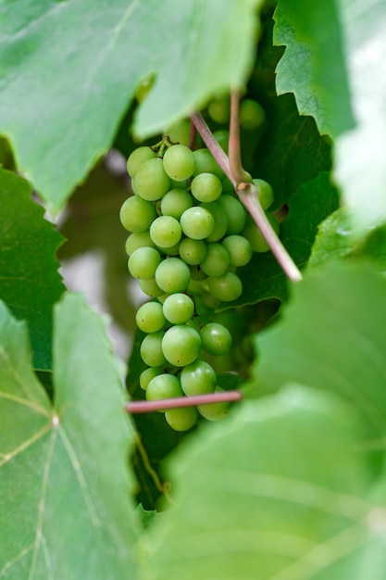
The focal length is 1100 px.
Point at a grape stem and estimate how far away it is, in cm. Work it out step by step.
Pixel: (245, 189)
Opposite edges: (199, 113), (295, 280)
Span in pixels = √((295 − 199)² + (280 − 113)²) = 193 px
Real span ≈ 7.4 cm
Distance = focal length × real span / span in pixels = 1100 × 7.4 / 193 = 42.2 cm
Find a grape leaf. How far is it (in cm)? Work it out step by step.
Pixel: (292, 239)
Opposite edges: (241, 305), (329, 175)
Span in pixels = √((329 − 241)² + (305 − 175)²) = 157 px
Real span ≈ 6.7 cm
Distance = focal length × real span / span in pixels = 1100 × 6.7 / 157 = 46.9 cm
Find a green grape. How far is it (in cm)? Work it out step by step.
Pixel: (151, 180)
Opposite edges: (149, 200), (155, 157)
Span in pixels = √((155 − 149)² + (200 − 157)²) = 43 px
Real span ≈ 1.7 cm
Distance = focal length × real span / span in pixels = 1100 × 1.7 / 43 = 43.5 cm
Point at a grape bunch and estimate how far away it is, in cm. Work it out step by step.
Pixel: (183, 268)
Opposite edges: (183, 145), (186, 429)
Span in pixels = √((186 − 183)² + (429 − 145)²) = 284 px
Real span ≈ 11.4 cm
Distance = focal length × real span / span in pixels = 1100 × 11.4 / 284 = 44.2 cm
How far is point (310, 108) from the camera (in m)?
0.428
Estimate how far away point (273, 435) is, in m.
0.323
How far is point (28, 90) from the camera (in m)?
0.399
